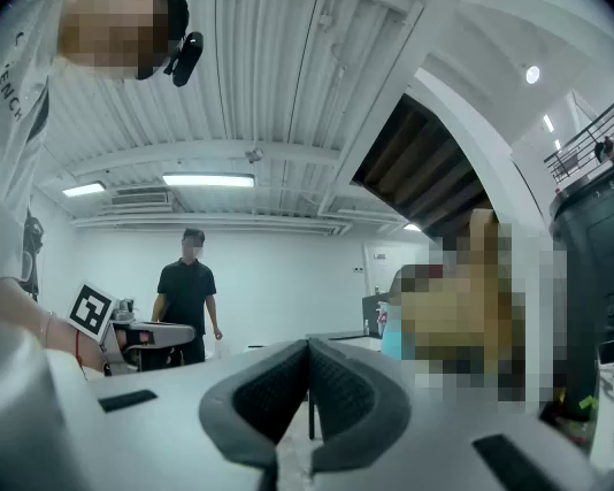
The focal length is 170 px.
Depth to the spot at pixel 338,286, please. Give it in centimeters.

307.0

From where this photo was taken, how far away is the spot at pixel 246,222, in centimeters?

282.0

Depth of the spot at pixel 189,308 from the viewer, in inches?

46.6

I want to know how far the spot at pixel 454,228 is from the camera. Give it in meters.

1.902

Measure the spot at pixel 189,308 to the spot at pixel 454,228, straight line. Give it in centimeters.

309.5

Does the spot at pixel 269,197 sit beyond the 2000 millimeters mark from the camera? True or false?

True

